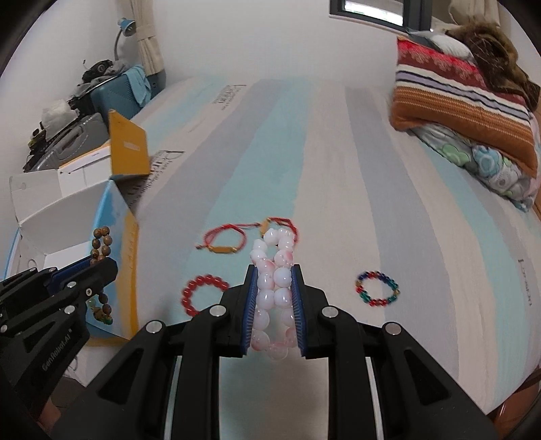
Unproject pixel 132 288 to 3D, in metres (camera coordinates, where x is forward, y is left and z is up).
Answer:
(0.252, 0.219, -0.104)

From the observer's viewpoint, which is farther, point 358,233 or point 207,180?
point 207,180

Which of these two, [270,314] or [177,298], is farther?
[177,298]

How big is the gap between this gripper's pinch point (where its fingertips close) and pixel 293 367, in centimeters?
16.0

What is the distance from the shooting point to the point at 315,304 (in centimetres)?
8.3

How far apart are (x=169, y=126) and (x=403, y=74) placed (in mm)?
909

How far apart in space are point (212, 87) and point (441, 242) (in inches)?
43.41

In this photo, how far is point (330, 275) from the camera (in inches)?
11.24

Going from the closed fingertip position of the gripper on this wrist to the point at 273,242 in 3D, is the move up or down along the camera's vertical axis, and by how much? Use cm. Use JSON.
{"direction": "up", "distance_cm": 2.3}

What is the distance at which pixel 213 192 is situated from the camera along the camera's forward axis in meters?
0.40

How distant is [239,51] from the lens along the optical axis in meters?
0.82

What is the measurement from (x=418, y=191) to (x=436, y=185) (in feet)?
0.33

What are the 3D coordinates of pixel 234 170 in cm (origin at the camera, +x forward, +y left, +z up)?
(45.1, 9.3, 11.1)

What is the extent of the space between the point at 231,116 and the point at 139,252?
1.867 ft

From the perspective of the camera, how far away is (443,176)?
19.00 inches

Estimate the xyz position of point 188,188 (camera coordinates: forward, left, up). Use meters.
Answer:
(0.411, 0.186, 0.068)

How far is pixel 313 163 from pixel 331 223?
0.616ft

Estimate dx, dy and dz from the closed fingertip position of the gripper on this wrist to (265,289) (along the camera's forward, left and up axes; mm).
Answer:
(-16, 7, -3)

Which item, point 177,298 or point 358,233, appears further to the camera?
point 358,233

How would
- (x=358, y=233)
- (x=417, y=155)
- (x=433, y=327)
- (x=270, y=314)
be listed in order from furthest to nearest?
1. (x=417, y=155)
2. (x=358, y=233)
3. (x=433, y=327)
4. (x=270, y=314)

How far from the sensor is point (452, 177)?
48.5cm

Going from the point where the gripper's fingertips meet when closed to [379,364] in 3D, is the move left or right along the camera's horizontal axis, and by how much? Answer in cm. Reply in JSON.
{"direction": "right", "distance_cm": 3.7}

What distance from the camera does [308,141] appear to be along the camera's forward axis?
0.55 m

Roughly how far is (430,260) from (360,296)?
0.540 ft

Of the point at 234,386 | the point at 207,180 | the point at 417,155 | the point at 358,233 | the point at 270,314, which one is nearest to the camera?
the point at 270,314

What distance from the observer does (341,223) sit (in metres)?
0.35

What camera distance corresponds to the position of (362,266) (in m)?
0.29
